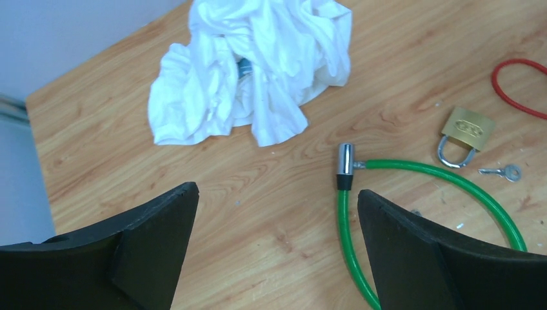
Prompt: gripper pushed 10 cm where it points... still short of the brass padlock? Write 1 for yes and 0 for no.
Response: 1

Prompt: Approach-axis distance from fingertips to the key at <511, 172>, please. (in cm)
Response: 11.6 cm

Prompt: Are you pointing at the white cloth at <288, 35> closely enough that the miss is under 1.4 cm? Write 1 for yes and 0 for no.
Response: 0

